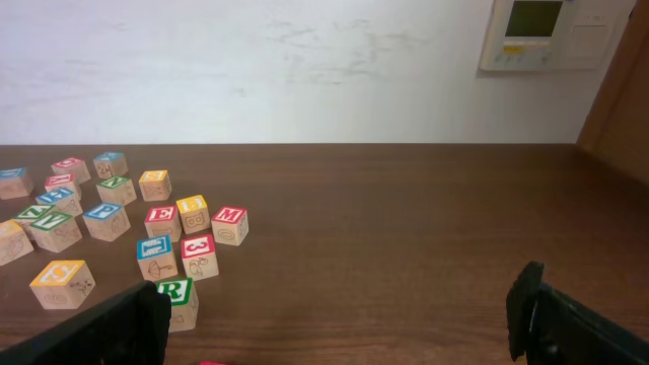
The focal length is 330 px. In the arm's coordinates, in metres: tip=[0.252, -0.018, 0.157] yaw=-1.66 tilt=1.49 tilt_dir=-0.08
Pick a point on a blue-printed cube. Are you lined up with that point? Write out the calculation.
Blue-printed cube: pixel (104, 218)
Spot straight below the gripper: below the picture
Offset right in the picture ≈ -0.242 m
Offset up in the picture ≈ 0.227 m
Picture right, in the arm's axes = (cos(yaw), sin(yaw)) = (cos(-1.66), sin(-1.66)) = (-0.089, -0.996)
Picture up, in the arm's axes = (-sin(yaw), cos(yaw)) = (0.996, -0.089)
Move = offset right × picture right + offset up × picture up = -0.242 × (-0.089, -0.996) + 0.227 × (0.996, -0.089) = (0.248, 0.221) m
Goal = tip + move = (0.252, -0.018) + (0.248, 0.221) = (0.500, 0.203) m
Distance to move = √(0.248² + 0.221²) = 0.332 m
Lined up (within 0.02 m)? 0.332 ≥ 0.02, so no
